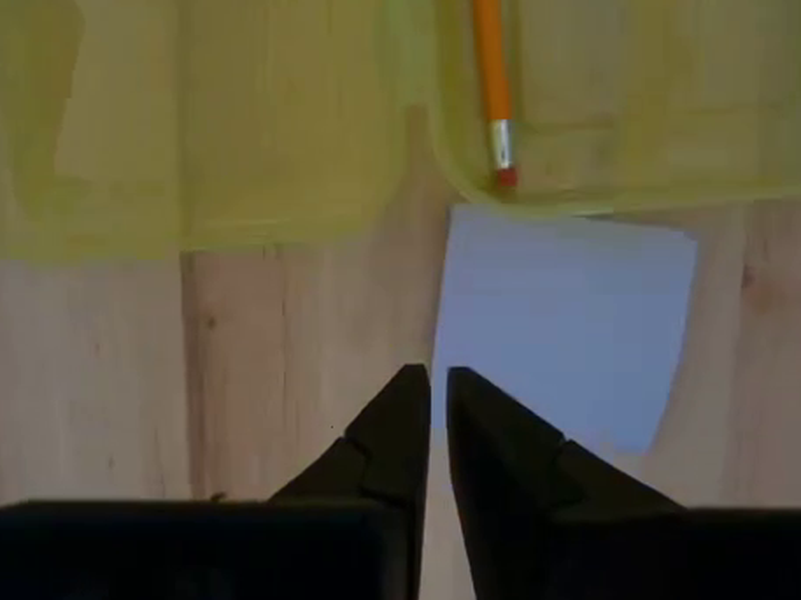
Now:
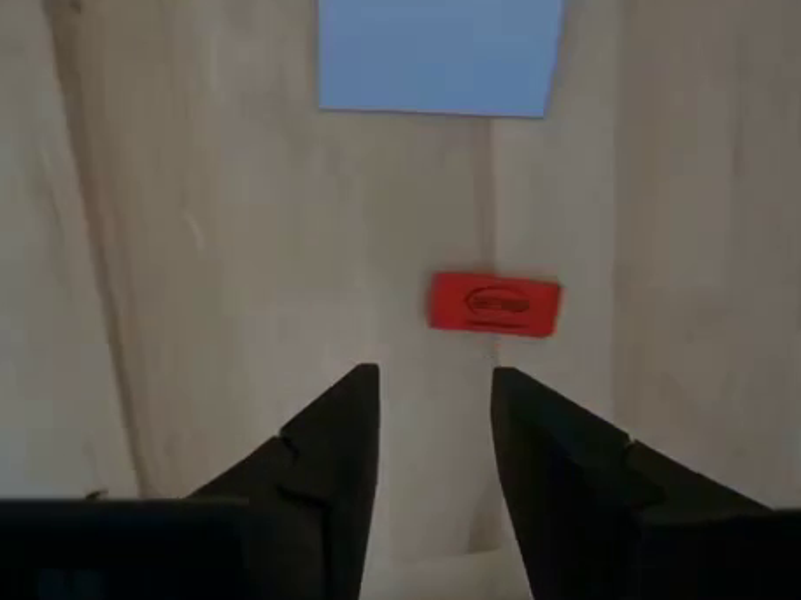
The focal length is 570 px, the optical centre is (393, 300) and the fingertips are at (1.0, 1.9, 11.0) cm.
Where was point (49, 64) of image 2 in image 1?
[181, 363]
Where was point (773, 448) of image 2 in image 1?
out of view
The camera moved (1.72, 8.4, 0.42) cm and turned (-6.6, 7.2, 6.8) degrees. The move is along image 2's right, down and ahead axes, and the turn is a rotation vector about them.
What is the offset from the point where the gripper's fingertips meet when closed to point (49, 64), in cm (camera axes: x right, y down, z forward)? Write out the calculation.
Same point in image 1: (181, 363)
Lens distortion: small
Without the rotation = (181, 363) rotated by (6.6, -7.2, -6.8) degrees = (103, 329)
Parallax in y = 329 - 64 = 265 px
Pixels from centre = 329 - 300 = 29 px
Depth = (focal length · move down - pixels from centre · move ahead) / parallax = (570 · 8.4 - 29 · 0.42) / 265 = (4788 - 12.18) / 265 = 4775.82 / 265 = 18.0 cm
Right of the camera ≈ -11.0 cm
Down from the camera ≈ -7.6 cm
From the fingertips = (right, down, depth) - fingertips = (-11.0, -7.6, 18.0) - (1.0, 1.9, 11.0) = (-12.0, -9.5, 7.0) cm
If I closed now, would that point be between the fingertips? no
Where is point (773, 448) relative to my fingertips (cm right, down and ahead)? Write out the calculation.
Same point in image 1: out of view, so can't triangulate
Estimated depth ≈ 23.9 cm
Right of the camera ≈ 16.2 cm
Down from the camera ≈ 6.3 cm
From the fingertips = (right, down, depth) - fingertips = (16.2, 6.3, 23.9) - (1.0, 1.9, 11.0) = (15.2, 4.4, 12.9) cm
If I closed now, would that point be between the fingertips? no
